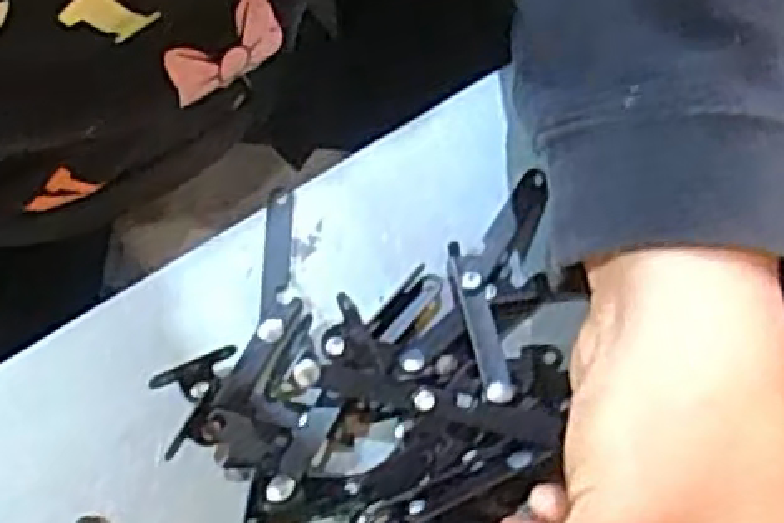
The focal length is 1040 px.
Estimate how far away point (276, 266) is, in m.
0.338
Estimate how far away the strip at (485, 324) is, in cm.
33.2
